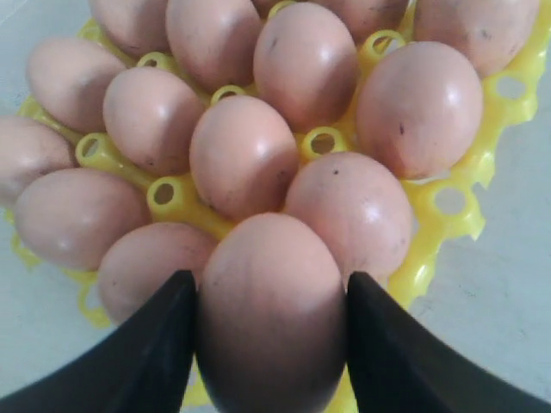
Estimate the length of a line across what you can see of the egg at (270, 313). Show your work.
Physical size ≈ 3.6 cm
Endpoints: (198, 313), (344, 313)
Size in the image = 344 - 198 = 146 px
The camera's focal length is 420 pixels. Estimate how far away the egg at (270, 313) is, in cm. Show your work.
Distance from the camera = focal length * physical size / size in the image = 420 * 3.6 / 146 = 10.4 cm
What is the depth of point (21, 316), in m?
0.23
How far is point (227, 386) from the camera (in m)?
0.10
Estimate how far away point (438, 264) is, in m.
0.18
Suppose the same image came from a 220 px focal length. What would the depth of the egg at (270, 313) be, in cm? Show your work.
Distance from the camera = focal length * physical size / size in the image = 220 * 3.6 / 146 = 5.4 cm
